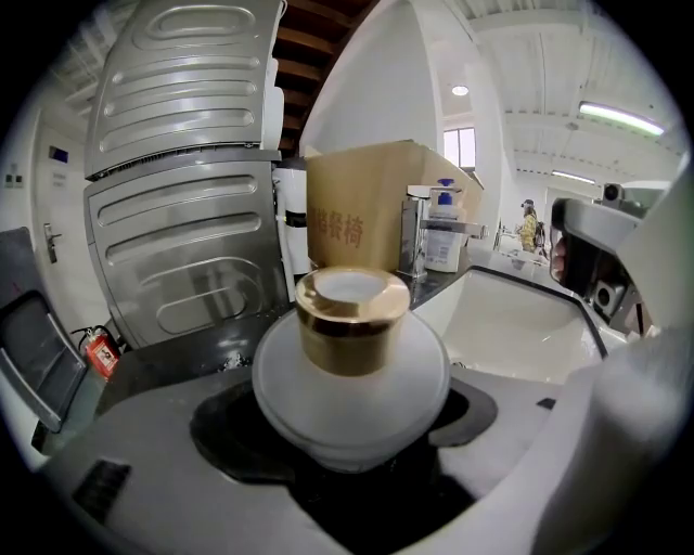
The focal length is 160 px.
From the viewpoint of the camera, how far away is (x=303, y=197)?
1.01 metres

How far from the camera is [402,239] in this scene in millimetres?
305

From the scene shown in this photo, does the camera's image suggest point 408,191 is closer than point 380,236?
Yes

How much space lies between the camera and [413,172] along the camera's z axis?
0.995ft

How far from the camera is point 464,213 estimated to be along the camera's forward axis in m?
0.29

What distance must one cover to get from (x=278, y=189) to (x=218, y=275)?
30.2cm

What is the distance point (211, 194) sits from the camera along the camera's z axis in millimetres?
292

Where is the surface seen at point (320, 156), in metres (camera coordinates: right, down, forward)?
(-0.096, -0.422, 0.489)

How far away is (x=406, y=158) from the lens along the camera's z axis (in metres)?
0.30

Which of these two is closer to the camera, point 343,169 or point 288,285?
point 343,169

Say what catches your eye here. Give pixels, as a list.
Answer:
- metal appliance (179, 216)
- bottle (350, 357)

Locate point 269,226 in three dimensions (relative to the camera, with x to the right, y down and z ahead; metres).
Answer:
(-0.212, -0.139, 0.406)

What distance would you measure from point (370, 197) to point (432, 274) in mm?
239

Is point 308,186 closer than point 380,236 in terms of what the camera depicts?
No

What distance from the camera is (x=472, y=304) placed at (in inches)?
13.77

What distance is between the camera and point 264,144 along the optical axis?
35.1 centimetres

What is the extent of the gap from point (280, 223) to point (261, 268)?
0.14 metres

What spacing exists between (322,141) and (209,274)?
1.67m
